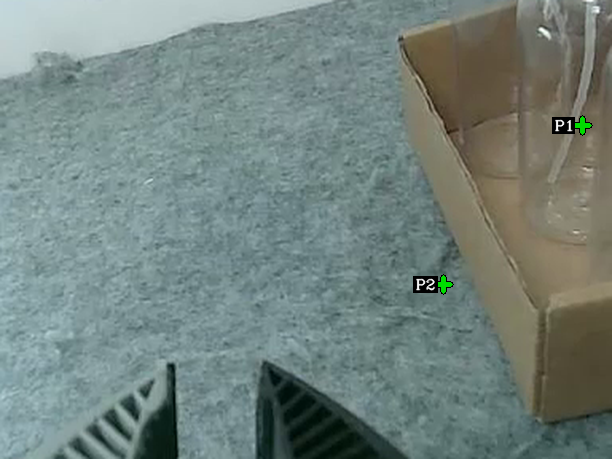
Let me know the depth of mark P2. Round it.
0.30 m.
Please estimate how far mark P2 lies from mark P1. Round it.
0.08 m.
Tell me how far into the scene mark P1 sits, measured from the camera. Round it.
0.27 m.
